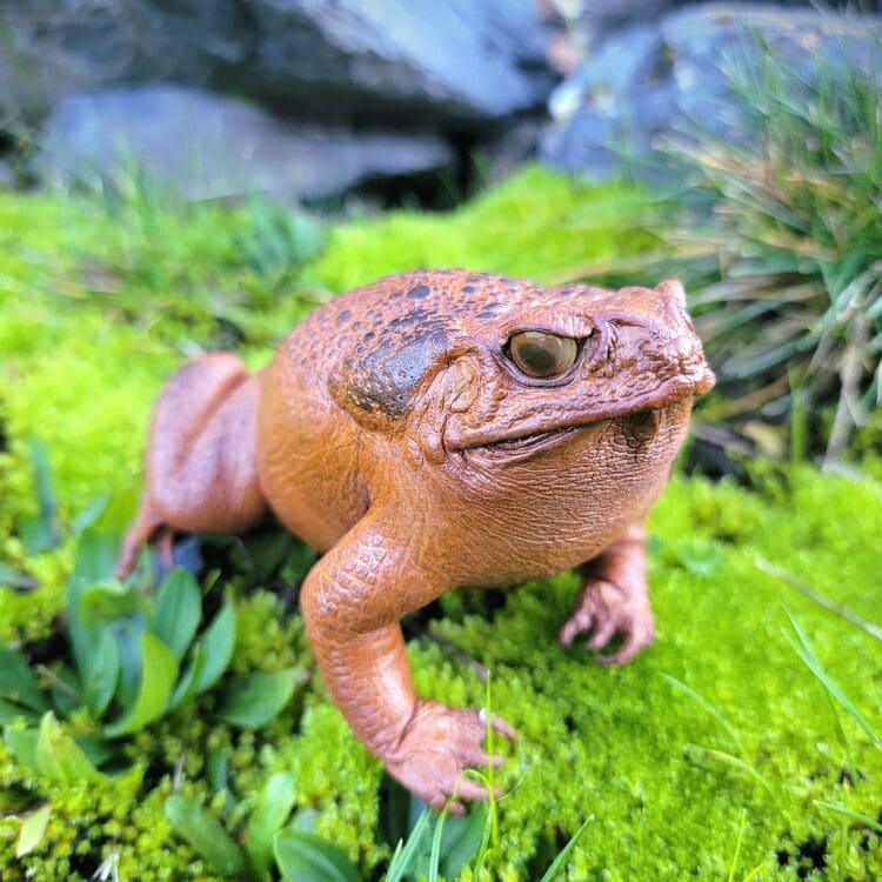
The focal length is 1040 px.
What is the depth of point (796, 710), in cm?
18.2
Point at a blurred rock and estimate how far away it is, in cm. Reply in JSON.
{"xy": [219, 146], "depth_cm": 48.5}
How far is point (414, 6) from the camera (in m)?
0.50
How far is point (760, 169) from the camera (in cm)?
29.6
